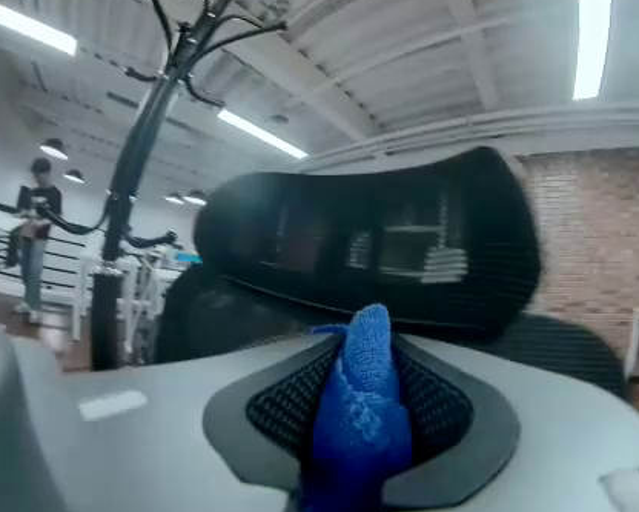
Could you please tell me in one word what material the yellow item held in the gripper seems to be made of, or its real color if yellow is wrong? Blue
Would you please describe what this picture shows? A wrist or gripper camera looks past a pale housing toward a black mesh chair in a large indoor space with a white ceiling, long bright lights, a brick wall and someone standing in the background.
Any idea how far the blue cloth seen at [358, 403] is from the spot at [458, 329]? 4.1in.
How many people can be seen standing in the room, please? There is one person visible.
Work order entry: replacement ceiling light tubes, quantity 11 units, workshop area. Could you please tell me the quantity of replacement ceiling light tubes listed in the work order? The work order lists 11 units.
